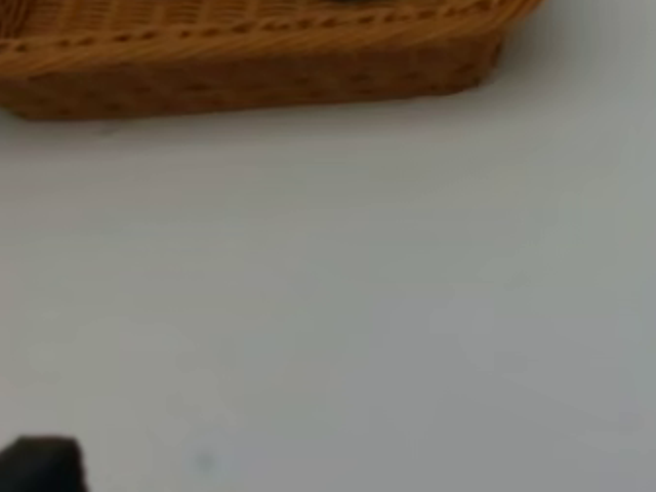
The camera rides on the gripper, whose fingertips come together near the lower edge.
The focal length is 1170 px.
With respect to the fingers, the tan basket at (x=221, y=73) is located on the left.
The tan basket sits 502 mm from the camera.
